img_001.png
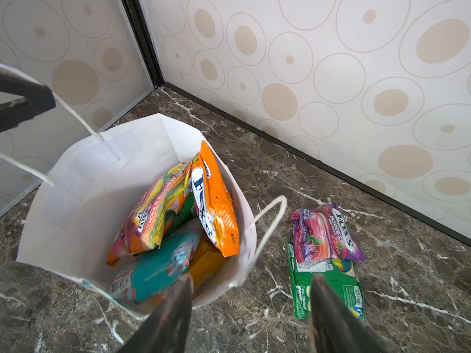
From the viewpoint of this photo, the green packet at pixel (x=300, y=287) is 380 mm away.
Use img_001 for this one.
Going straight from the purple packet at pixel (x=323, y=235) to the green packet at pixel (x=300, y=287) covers 107 mm.
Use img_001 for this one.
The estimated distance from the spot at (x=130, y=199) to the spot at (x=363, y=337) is 300 mm.
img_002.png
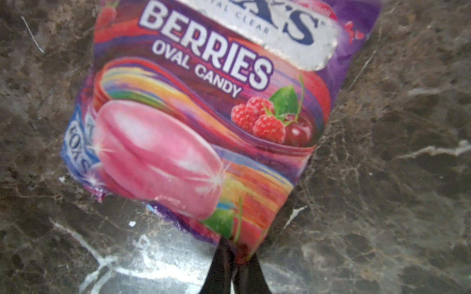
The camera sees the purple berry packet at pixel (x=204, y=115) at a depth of 74 mm.
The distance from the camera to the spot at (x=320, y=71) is 78 mm.
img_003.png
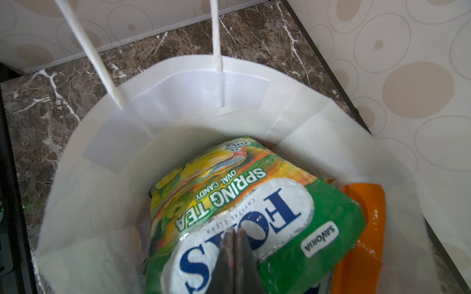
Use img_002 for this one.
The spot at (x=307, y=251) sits 99 mm from the camera.
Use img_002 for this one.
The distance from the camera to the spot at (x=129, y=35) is 75 mm.
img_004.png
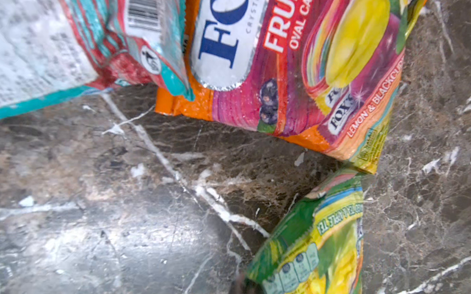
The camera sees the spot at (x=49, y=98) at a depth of 114 mm.
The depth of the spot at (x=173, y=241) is 160 mm.
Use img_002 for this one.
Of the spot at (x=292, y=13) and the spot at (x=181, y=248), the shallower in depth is the spot at (x=292, y=13).
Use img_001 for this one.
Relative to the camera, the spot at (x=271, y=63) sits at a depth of 453 mm.
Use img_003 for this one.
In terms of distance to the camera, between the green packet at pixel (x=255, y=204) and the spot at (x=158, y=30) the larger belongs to the spot at (x=158, y=30).
